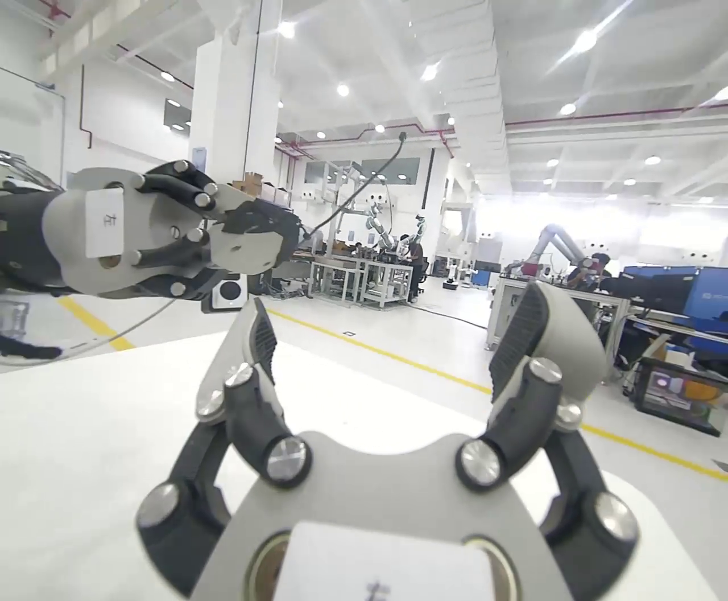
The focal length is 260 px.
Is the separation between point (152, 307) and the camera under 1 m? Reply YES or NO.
NO.

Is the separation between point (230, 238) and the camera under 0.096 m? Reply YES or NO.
NO.

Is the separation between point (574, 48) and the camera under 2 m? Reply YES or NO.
NO.

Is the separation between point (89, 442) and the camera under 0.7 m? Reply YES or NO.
YES.

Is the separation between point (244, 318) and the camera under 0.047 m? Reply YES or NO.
NO.

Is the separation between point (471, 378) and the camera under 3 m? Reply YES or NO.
YES.

